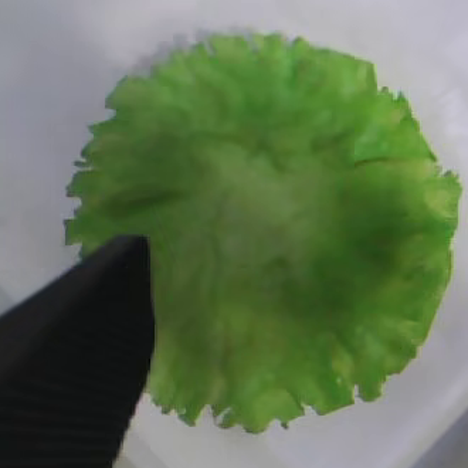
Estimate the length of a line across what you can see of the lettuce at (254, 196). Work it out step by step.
Actual size: about 12.0 cm
Opposite edges: (176, 51), (365, 399)
Size in the image = sqrt((365 - 176)^2 + (399 - 51)^2) = 396 px
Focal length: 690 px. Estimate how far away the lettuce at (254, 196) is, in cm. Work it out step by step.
Depth = focal length * actual size / size in the image = 690 * 12.0 / 396 = 20.9 cm
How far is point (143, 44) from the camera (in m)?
0.234
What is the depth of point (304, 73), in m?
0.210
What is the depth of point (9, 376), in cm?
7.4
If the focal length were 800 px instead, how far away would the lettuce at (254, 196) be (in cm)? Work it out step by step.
Depth = focal length * actual size / size in the image = 800 * 12.0 / 396 = 24.2 cm
